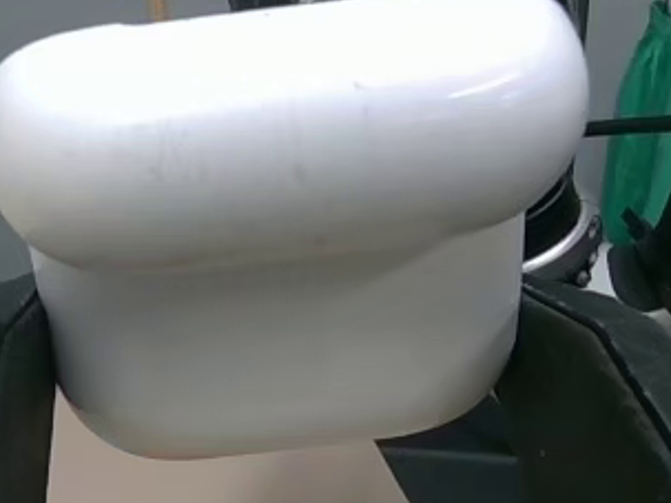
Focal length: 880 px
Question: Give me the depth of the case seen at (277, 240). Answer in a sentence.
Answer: The distance from the camera to the case seen at (277, 240) is 7.5 centimeters.

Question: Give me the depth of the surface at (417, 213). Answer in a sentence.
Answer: The distance from the camera to the surface at (417, 213) is 7.5 centimeters.

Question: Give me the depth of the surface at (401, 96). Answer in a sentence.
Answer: The distance from the camera to the surface at (401, 96) is 7.1 centimeters.

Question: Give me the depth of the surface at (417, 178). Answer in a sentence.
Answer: The distance from the camera to the surface at (417, 178) is 7.3 centimeters.

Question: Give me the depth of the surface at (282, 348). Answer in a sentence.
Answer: The distance from the camera to the surface at (282, 348) is 8.8 centimeters.

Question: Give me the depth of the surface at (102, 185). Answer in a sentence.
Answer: The distance from the camera to the surface at (102, 185) is 6.9 centimeters.

